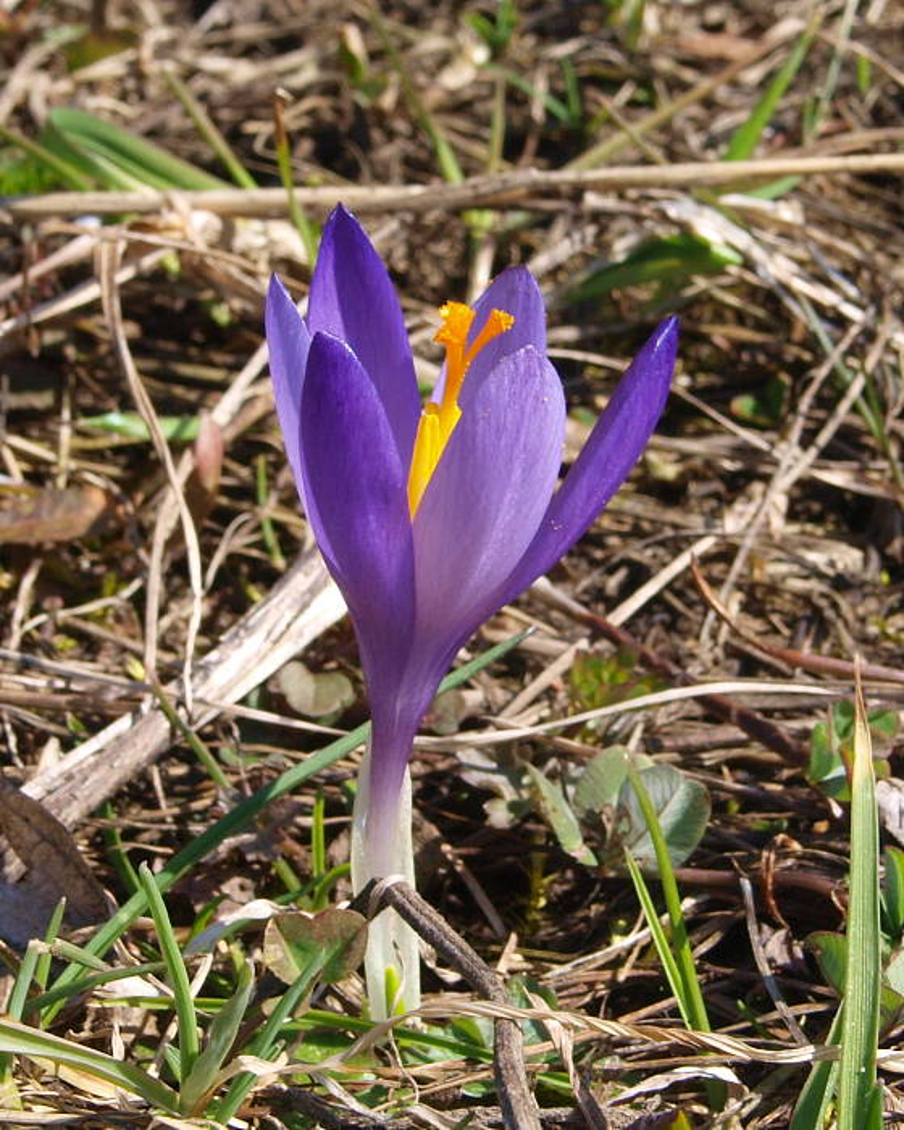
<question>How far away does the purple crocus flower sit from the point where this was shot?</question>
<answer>Approx. 22.9 centimeters</answer>
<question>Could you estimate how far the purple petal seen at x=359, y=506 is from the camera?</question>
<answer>Approx. 22.4 centimeters</answer>
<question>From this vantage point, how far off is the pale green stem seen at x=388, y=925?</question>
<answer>Approx. 25.4 centimeters</answer>
